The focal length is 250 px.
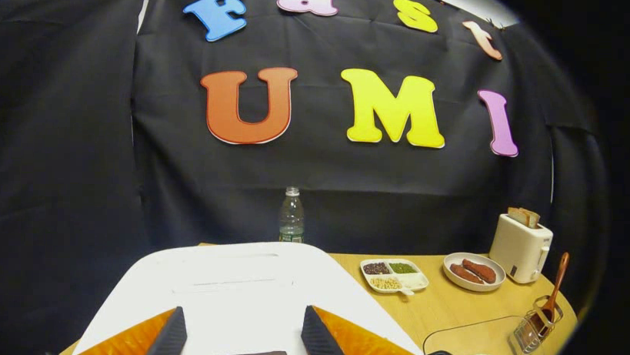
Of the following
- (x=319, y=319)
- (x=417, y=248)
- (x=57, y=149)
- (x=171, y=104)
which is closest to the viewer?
(x=319, y=319)

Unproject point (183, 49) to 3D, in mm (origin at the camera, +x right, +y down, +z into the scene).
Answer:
(-432, -574, 703)

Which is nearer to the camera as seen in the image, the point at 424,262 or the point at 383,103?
the point at 424,262

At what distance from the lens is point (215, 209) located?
0.732m

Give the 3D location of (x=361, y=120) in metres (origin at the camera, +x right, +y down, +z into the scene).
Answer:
(0.154, -0.209, 0.766)

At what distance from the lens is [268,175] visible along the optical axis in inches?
29.41

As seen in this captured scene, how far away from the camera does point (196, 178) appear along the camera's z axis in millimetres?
725

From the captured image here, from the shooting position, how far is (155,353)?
0.193 feet

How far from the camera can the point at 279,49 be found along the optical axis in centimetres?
74.2

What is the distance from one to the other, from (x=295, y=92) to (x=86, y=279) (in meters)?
0.954

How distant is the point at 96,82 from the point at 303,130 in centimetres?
70.9

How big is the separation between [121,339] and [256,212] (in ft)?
2.278

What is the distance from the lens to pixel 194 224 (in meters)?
0.748

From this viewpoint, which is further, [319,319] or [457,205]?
[457,205]

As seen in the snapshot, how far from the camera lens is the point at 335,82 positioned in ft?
2.486

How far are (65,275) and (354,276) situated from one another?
2.693 ft

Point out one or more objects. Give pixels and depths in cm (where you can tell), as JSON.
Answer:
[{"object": "white rice cooker", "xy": [240, 299]}, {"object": "counter", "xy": [440, 308], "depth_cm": 38.9}, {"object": "chopstick holder", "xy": [535, 328]}, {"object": "wooden spoon", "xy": [559, 276]}]

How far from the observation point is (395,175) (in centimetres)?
76.6
